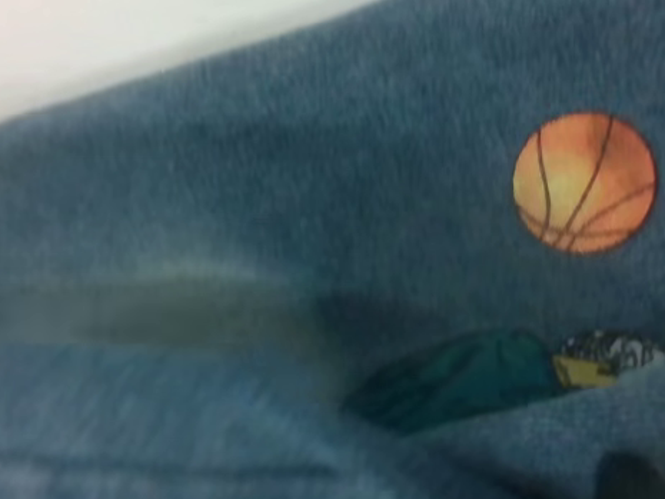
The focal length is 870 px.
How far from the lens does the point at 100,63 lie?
23.1 cm

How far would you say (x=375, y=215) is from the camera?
0.638 ft

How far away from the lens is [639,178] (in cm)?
17.5

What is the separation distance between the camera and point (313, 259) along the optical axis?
7.79 inches

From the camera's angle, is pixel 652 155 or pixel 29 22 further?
pixel 29 22

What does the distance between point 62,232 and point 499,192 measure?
108mm

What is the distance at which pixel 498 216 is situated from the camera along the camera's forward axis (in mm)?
186

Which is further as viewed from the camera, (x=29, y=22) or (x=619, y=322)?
(x=29, y=22)

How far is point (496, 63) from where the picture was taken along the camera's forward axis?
0.188 meters

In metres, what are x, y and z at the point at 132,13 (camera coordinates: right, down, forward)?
(-0.051, -0.060, 0.227)

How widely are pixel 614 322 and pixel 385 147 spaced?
0.201 feet

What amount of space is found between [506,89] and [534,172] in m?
0.019

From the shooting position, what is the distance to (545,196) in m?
0.182

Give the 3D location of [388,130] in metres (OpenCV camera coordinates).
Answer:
(0.012, -0.026, 0.194)

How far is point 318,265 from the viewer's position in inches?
7.77

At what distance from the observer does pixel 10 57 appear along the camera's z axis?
24.4cm

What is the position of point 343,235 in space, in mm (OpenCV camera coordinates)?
(3, -3, 196)

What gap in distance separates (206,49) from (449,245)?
0.079 meters

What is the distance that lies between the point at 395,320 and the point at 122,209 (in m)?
0.073
